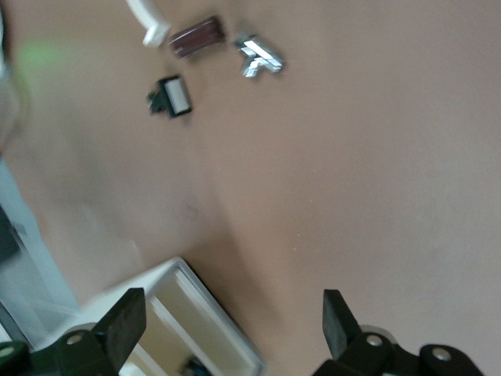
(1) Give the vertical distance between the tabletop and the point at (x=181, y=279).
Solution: 2.9 cm
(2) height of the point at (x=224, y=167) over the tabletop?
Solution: 0.0 cm
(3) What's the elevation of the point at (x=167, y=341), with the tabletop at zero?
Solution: 9.6 cm
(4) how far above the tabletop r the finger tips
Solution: 24.2 cm
